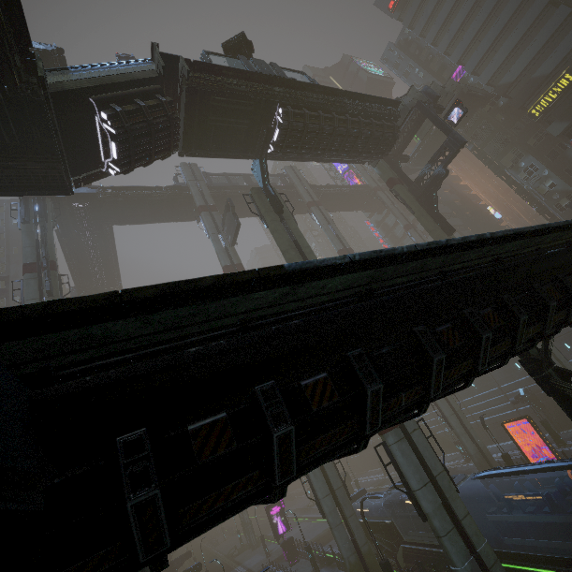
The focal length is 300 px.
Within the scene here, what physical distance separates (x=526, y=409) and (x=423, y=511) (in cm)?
3068

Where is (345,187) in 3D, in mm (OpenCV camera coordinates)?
(10145, -16676, 51009)

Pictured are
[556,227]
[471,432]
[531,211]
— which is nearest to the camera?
[556,227]

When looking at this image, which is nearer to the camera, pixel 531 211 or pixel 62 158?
pixel 62 158

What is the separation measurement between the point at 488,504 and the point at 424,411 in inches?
671

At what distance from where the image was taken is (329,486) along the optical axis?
2186 centimetres

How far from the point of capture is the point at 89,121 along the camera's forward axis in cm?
1454

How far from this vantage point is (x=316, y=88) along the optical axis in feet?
69.5

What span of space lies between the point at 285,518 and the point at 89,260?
39.7 metres

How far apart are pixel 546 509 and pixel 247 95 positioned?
26569mm

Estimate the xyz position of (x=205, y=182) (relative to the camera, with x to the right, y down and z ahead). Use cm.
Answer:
(-1017, -1315, 3790)

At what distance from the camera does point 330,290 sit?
4.39 metres

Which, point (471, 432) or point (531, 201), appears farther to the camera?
point (531, 201)

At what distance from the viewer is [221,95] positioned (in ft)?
59.5

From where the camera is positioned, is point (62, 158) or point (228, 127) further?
point (228, 127)

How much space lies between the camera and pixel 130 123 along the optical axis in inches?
571

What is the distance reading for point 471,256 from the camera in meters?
6.08

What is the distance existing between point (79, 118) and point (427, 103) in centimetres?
2833

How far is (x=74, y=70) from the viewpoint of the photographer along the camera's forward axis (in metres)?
14.0

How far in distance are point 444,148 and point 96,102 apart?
26.1 meters

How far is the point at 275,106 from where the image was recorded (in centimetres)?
2012

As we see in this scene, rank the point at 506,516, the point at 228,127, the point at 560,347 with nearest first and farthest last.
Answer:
the point at 506,516
the point at 228,127
the point at 560,347

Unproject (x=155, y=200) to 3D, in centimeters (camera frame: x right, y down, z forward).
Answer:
(-1582, -1037, 3639)
